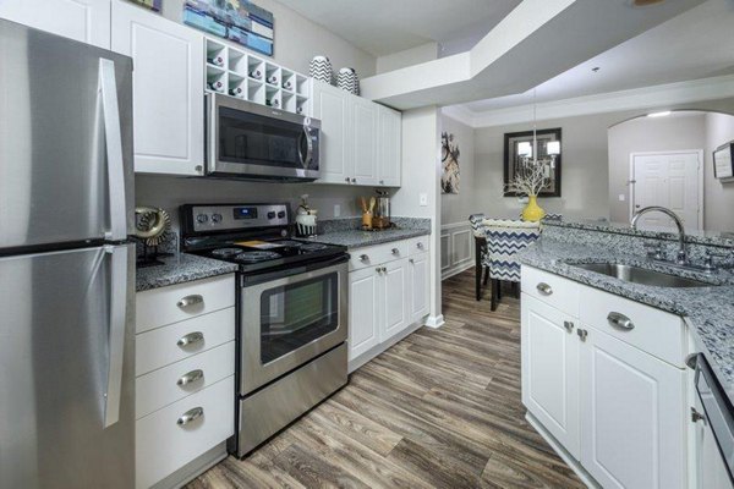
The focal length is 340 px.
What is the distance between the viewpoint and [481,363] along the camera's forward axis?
255 centimetres

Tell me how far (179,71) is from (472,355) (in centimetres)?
267

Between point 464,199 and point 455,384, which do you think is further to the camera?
point 464,199

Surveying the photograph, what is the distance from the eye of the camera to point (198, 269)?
1.45m

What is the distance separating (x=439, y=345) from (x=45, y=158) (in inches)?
106

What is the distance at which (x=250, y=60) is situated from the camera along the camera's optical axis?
6.72 feet

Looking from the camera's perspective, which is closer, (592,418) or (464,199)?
(592,418)

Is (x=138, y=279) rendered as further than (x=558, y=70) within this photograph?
No

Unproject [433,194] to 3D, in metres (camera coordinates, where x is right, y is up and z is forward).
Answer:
(0.62, 0.46, 3.13)

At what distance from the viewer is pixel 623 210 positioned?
21.8ft

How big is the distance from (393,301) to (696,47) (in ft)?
14.1

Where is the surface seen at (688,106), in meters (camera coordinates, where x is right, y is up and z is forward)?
(4.49, 1.92, 4.72)

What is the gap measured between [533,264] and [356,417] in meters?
1.28

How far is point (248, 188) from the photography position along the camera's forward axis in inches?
91.5

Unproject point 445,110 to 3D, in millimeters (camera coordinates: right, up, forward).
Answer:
(1240, 2105, 5309)

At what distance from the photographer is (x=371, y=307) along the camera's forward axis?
96.8 inches

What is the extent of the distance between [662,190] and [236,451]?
799 cm

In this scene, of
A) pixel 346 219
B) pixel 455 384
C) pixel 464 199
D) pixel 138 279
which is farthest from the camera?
pixel 464 199

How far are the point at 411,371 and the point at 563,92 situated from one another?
491 centimetres

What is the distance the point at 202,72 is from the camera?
1.73 metres

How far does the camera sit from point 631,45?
140 inches

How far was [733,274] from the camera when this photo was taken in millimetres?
1394

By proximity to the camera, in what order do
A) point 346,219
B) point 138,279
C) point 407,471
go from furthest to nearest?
point 346,219, point 407,471, point 138,279
